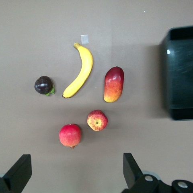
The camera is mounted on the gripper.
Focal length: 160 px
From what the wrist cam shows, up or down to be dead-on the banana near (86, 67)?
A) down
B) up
B)
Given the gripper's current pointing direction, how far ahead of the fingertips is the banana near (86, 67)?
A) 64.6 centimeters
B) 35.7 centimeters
B)
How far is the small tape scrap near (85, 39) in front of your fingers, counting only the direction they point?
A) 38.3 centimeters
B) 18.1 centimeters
A)
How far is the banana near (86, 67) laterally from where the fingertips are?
0.4 centimeters to the right
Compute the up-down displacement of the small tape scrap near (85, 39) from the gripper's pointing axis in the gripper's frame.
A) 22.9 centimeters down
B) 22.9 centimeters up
B)
